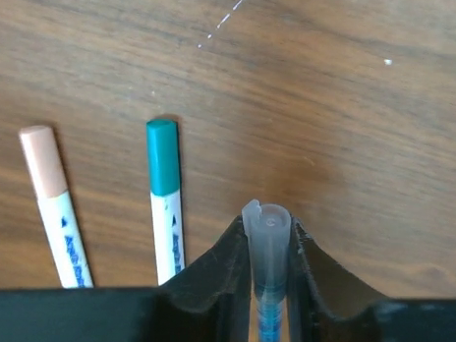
Operator: The teal-ended pen seen at 166,200 and the pale grey cap seen at 266,222: which one is closer to the gripper's fingertips?
Robot: the pale grey cap
Operator: To get the pink-ended pen seen at 53,200 over to the pale grey cap seen at 266,222, would it have to go right or left in the image?
Robot: right
